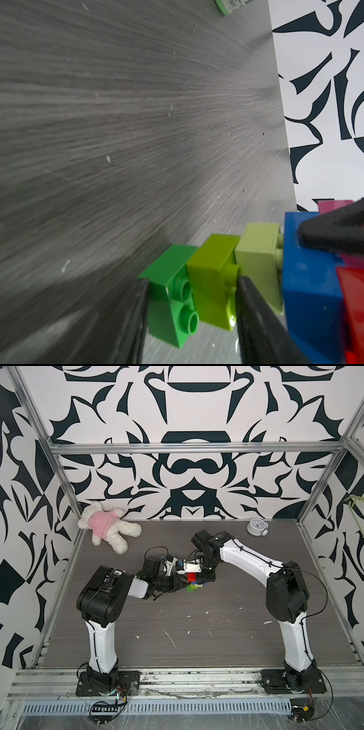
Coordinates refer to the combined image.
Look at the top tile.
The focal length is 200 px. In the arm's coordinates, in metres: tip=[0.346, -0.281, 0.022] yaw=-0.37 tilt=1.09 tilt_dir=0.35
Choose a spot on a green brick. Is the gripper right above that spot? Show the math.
Green brick: pixel (167, 302)
Spot straight below the gripper: (185, 290)
Gap right in the image ≈ -0.017 m
Gap up in the image ≈ 0.001 m
Image right, in the arm's axes = (cos(yaw), sin(yaw)) = (cos(-0.37), sin(-0.37)) = (0.932, -0.362)
Image up, in the arm's axes = (-sin(yaw), cos(yaw)) = (0.362, 0.932)
Move = gap right × image right + gap up × image up = -0.017 × (0.932, -0.362) + 0.001 × (0.362, 0.932) = (-0.015, 0.007) m
Goal = tip + move = (0.346, -0.281) + (-0.015, 0.007) = (0.331, -0.274) m
Length of the move = √((-0.015)² + 0.007²) = 0.017 m
Lined up (within 0.02 m)? 0.017 < 0.02, so yes
